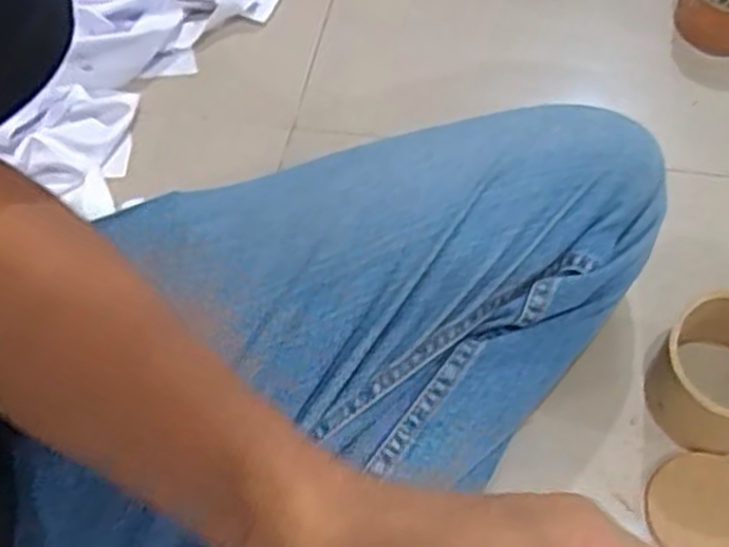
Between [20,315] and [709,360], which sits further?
[709,360]

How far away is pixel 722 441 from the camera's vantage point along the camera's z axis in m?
0.472

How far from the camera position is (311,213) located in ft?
1.437

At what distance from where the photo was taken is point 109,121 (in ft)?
2.206

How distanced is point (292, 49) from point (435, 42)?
0.124 meters

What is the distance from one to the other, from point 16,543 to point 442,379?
20.2cm

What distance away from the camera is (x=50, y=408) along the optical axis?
1.018 feet

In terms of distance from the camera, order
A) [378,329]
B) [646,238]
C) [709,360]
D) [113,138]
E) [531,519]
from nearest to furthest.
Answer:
[531,519], [378,329], [646,238], [709,360], [113,138]

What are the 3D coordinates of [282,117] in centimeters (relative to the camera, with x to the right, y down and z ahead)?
(-6.1, -12.2, 66.2)

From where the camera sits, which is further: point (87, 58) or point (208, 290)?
point (87, 58)

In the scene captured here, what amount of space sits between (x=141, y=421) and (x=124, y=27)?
1.643ft

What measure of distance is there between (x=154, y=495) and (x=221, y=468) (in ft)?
0.154

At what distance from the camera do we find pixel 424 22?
731 millimetres

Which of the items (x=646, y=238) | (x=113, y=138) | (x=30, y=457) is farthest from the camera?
(x=113, y=138)

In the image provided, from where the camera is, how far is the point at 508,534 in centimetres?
23.5

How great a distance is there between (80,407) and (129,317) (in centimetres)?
3.5

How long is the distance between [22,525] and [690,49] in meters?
0.601

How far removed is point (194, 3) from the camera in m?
0.720

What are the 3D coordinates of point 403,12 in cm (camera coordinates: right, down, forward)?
(3.7, -23.2, 73.4)

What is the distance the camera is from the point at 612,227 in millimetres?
446

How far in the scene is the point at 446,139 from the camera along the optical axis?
46.4 centimetres

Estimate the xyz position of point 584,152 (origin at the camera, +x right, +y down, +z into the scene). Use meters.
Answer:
(0.125, -0.069, 0.447)

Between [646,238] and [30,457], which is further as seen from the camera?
[646,238]
